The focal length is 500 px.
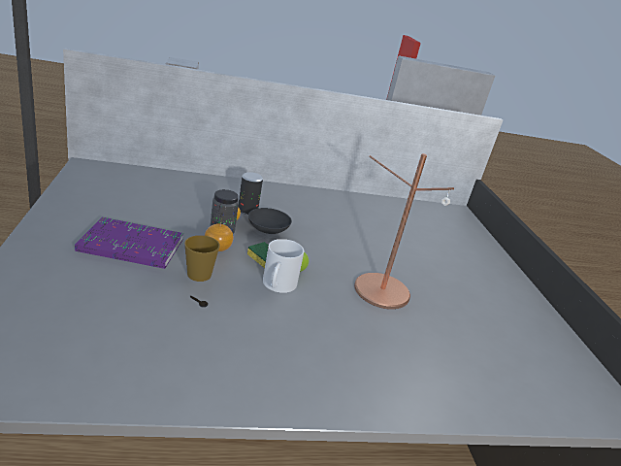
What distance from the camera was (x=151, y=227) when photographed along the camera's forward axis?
139.4cm

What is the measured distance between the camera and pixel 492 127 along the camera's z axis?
6.138 feet

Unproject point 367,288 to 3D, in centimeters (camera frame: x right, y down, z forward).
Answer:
(15.1, 14.8, 133.8)

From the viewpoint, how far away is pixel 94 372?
3.100 ft

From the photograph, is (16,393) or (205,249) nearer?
(16,393)

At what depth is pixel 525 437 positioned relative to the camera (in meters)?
1.007

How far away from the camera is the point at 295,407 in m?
0.961

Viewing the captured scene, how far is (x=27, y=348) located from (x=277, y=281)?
0.553m

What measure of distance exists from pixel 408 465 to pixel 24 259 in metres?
1.346

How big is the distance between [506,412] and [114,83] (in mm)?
1474

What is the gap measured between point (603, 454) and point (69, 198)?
1.585 meters

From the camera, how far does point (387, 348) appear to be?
1.164m

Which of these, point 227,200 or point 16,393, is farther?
point 227,200

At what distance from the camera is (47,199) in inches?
57.50

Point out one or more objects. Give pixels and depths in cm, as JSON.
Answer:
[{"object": "mug", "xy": [281, 267], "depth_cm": 123.9}, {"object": "bowl", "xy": [269, 220], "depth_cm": 158.5}, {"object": "book", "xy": [130, 243], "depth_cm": 130.8}, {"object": "cup", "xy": [201, 261], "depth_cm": 121.3}]

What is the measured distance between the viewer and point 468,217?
1918 millimetres

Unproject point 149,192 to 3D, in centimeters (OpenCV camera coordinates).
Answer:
(-51.5, -12.9, 161.6)
